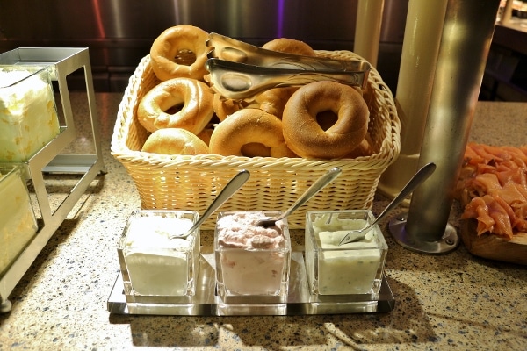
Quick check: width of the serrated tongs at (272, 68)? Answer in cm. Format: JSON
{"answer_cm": 5.1}
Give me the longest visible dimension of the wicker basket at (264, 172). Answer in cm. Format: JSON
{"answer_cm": 36.3}
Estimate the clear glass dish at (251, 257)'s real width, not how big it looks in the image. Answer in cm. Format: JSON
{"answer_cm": 8.5}
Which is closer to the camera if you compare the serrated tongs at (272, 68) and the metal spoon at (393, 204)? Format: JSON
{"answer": "metal spoon"}
